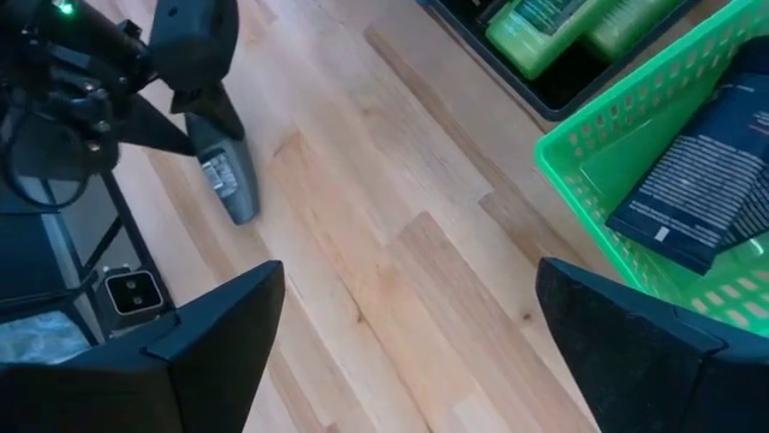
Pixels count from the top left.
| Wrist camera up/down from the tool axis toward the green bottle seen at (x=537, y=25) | up |
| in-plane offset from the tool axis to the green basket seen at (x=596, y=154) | right 0.108m, up 0.012m |
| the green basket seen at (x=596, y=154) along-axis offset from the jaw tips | 0.119m |
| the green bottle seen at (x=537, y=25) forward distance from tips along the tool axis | 0.112m |
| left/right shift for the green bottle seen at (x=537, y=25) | right 0.064m |
